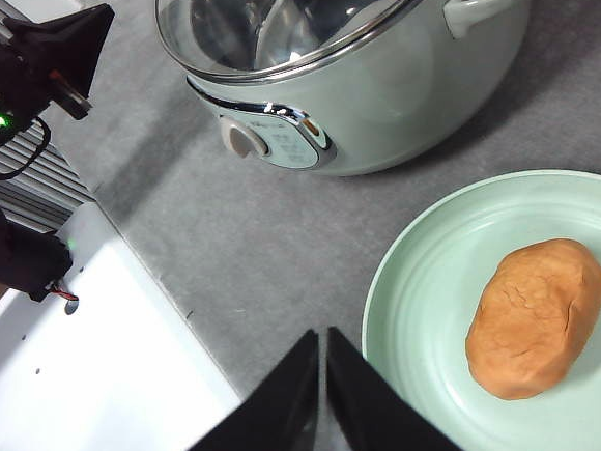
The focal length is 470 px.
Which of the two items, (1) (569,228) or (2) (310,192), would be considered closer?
(1) (569,228)

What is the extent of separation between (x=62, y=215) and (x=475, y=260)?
1.571m

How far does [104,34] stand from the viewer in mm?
404

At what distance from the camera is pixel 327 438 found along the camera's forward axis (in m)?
0.310

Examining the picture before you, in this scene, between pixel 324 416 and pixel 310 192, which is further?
pixel 310 192

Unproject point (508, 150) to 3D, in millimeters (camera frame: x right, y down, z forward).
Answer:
(145, -52, 324)

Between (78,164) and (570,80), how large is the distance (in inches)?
20.43

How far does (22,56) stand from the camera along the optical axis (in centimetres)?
36.0

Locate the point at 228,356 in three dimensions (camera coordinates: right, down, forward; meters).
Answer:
(-0.057, 0.103, 0.371)

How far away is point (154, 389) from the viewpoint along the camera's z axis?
0.390 metres

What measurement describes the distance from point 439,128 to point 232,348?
227mm

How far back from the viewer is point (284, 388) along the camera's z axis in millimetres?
91

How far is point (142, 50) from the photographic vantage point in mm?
604

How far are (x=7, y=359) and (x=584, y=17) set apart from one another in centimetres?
60.5

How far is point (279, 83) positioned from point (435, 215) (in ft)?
0.428

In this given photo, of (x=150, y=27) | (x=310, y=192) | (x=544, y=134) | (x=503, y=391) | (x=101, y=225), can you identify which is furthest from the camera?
(x=150, y=27)

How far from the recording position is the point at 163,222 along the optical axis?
1.528 feet

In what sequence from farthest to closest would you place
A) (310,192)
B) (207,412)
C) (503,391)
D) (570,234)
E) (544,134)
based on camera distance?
1. (310,192)
2. (207,412)
3. (544,134)
4. (570,234)
5. (503,391)

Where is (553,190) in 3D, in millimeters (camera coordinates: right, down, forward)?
(154, -22, 281)

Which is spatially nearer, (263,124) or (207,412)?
(263,124)

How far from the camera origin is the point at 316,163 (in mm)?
323

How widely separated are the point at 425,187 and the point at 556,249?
121mm

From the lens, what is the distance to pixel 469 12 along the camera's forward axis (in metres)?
0.240
